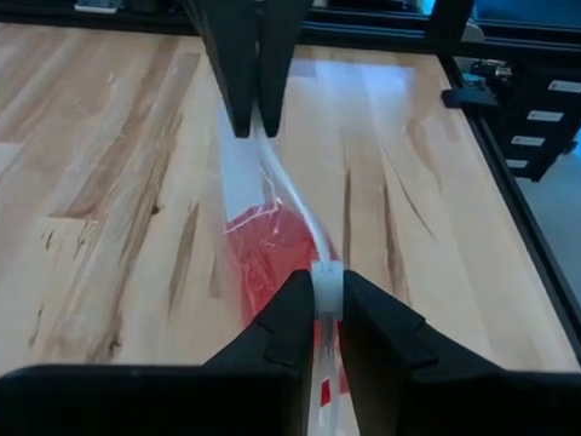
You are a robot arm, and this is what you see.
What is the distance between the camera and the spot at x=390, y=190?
Approx. 32.8 cm.
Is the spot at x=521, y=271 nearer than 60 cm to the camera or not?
Yes.
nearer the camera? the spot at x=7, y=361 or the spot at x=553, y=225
The spot at x=7, y=361.
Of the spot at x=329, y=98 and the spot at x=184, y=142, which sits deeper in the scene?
The spot at x=329, y=98.
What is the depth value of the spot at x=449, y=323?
Approx. 25.1 cm.
